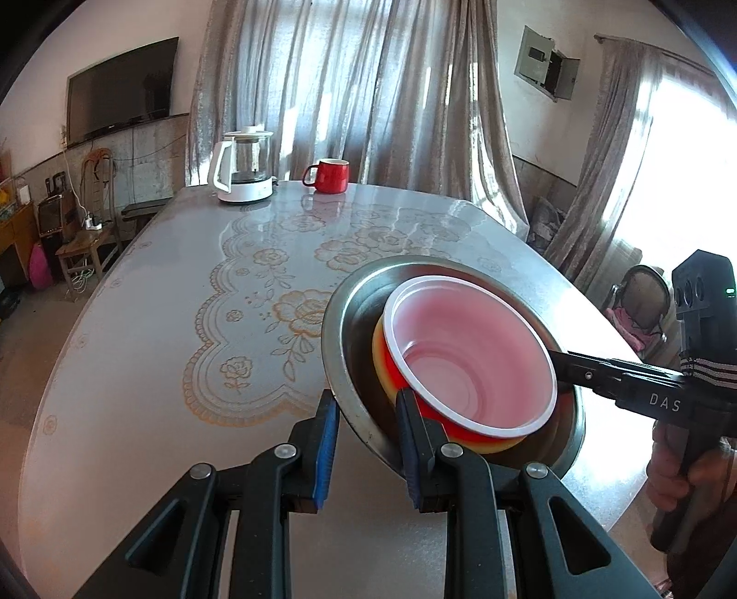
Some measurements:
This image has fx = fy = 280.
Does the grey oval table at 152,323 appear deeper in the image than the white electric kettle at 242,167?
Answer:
no
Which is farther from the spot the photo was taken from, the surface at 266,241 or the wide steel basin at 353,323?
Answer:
the surface at 266,241
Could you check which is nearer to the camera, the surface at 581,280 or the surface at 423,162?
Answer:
the surface at 423,162
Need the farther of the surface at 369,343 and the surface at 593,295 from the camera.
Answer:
the surface at 593,295
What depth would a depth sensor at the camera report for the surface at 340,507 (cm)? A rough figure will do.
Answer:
around 17 centimeters
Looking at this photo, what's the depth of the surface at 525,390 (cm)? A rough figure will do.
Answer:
around 15 centimeters
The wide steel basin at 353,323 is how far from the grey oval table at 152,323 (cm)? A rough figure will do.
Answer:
around 27 centimeters
